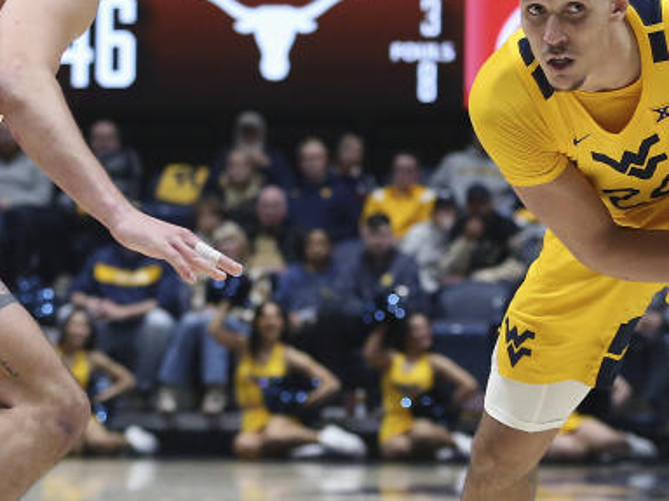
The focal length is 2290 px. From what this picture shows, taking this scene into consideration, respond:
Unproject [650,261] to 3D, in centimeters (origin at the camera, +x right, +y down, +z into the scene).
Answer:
(72, 3, 526)

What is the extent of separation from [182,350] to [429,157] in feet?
11.5

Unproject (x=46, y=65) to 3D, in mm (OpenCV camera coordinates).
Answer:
(-574, -369, 4568)

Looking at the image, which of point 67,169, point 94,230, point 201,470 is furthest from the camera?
point 94,230

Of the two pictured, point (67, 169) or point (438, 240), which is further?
point (438, 240)

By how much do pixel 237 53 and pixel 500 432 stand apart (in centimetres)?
1051

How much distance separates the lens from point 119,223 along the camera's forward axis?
4345mm

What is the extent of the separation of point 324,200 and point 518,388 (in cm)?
969

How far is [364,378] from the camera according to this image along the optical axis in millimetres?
14147

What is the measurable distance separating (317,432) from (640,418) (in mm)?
1980

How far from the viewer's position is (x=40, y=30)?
4624mm

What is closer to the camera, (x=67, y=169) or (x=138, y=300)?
(x=67, y=169)

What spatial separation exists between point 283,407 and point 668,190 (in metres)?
8.80

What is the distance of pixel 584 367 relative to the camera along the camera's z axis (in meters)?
5.62

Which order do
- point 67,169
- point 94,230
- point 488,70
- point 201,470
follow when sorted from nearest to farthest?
point 67,169
point 488,70
point 201,470
point 94,230

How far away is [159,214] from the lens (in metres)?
15.5

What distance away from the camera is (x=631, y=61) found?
525cm

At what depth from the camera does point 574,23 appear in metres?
5.07

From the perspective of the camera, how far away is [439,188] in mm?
15420

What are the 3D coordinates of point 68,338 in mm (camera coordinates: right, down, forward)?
(-1630, 540, 14050)

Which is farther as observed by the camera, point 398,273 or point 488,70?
point 398,273

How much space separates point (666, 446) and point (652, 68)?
899cm

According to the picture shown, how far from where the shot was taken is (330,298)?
14302 millimetres
